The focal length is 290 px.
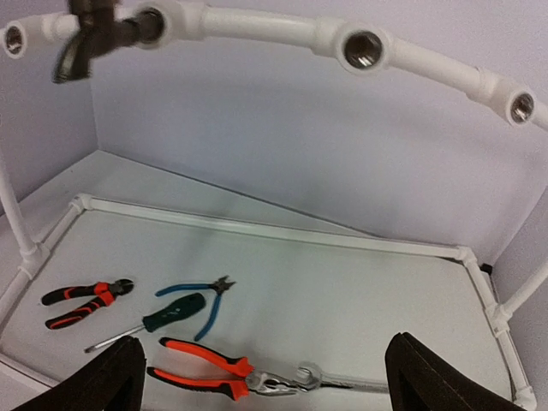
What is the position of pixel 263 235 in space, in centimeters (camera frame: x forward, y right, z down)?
(57.7, -1.0, 5.8)

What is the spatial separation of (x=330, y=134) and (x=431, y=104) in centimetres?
21.0

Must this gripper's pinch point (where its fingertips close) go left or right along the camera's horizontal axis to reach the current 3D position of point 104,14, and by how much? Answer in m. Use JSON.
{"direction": "left", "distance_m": 0.095}

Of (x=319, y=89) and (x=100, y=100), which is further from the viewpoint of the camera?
(x=100, y=100)

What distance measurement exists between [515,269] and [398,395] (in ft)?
2.178

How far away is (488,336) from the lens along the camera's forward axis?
16.51 inches

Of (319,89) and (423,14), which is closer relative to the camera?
(423,14)

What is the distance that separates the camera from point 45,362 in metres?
0.293

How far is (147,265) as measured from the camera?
1.556ft

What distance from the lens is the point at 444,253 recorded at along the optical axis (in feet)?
1.898

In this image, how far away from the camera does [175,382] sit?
311 millimetres

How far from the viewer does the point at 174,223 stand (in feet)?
1.871

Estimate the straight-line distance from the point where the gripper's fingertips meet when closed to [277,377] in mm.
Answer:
296

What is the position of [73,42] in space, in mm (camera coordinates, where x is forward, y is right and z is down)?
(117, -105, -88)

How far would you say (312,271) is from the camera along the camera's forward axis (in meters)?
0.521

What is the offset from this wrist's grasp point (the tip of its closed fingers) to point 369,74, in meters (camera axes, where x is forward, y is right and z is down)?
(0.088, 0.071, -0.143)

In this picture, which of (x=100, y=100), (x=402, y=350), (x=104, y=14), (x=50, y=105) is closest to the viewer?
(x=402, y=350)

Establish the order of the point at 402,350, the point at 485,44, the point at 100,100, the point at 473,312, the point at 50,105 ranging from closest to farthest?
the point at 402,350
the point at 485,44
the point at 473,312
the point at 50,105
the point at 100,100

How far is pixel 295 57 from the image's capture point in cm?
49.5

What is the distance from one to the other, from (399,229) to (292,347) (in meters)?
0.387

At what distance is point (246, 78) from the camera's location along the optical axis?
54.6 centimetres

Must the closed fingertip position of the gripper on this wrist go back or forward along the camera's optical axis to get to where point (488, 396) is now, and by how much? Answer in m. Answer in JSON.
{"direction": "back", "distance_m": 0.044}

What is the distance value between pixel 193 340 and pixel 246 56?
505 millimetres

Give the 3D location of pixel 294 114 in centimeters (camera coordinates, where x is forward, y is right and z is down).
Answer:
(56.1, 5.3, -18.1)

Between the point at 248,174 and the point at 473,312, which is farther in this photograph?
the point at 248,174

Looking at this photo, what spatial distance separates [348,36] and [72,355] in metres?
0.487

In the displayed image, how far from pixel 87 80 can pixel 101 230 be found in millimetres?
445
